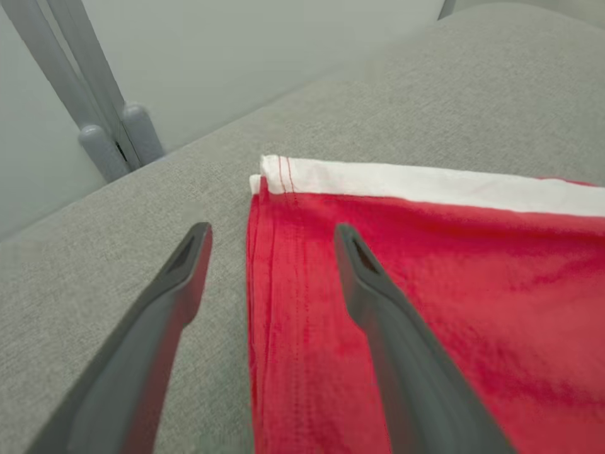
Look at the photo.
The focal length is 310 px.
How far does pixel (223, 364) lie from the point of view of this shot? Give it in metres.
around 0.144 metres
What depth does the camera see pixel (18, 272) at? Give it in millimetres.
around 169 millimetres
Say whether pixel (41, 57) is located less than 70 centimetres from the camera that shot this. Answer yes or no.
yes
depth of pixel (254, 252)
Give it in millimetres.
around 180 millimetres
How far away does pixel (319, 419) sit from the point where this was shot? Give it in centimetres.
around 13.5 centimetres
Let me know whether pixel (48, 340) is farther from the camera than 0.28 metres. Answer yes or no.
no
